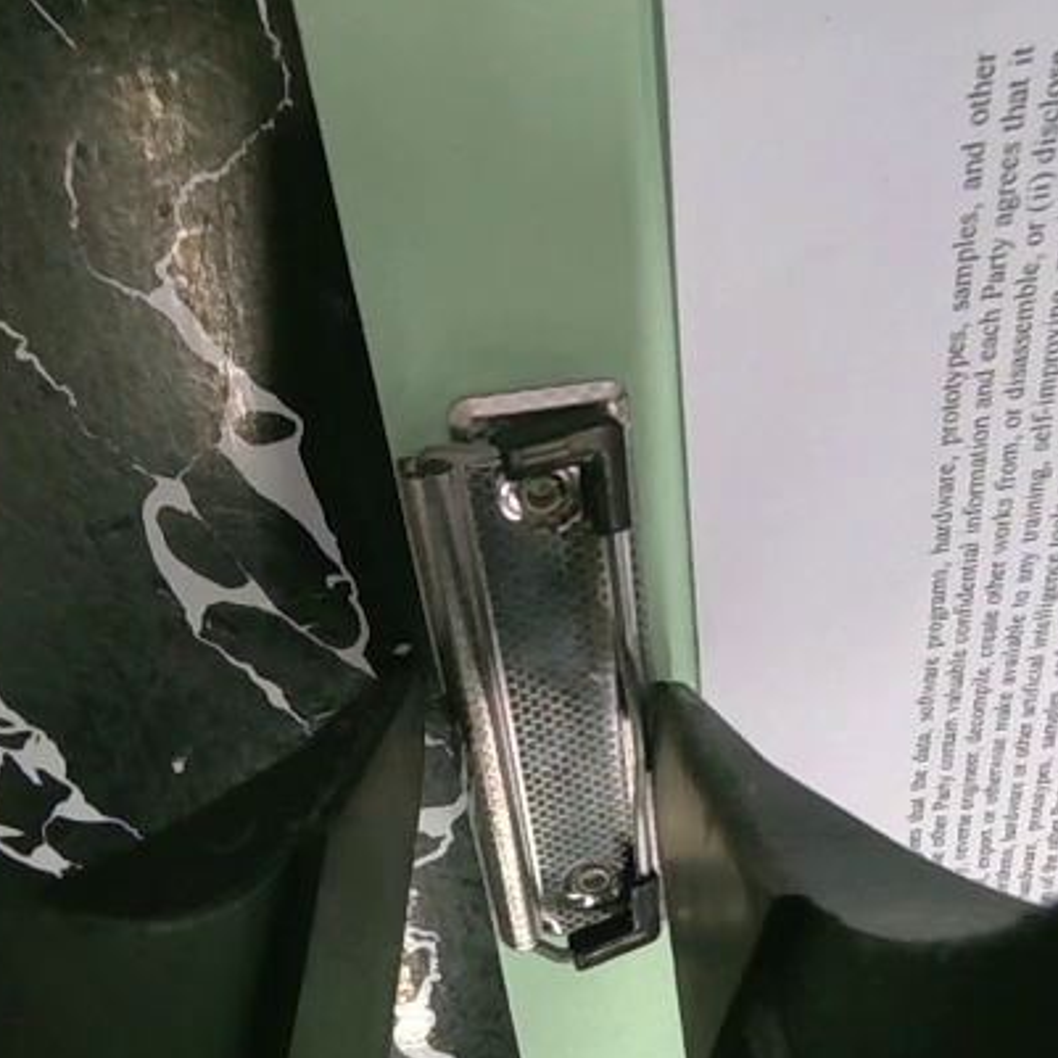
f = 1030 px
- width of the metal clip seen at <547, 695>: 1.0 inches.
- estimated 3D distance, the printed file seen at <974, 378> to the metal clip seen at <547, 695>: 2.8 inches.
- depth to the folder seen at <486, 220>: 4.6 inches.
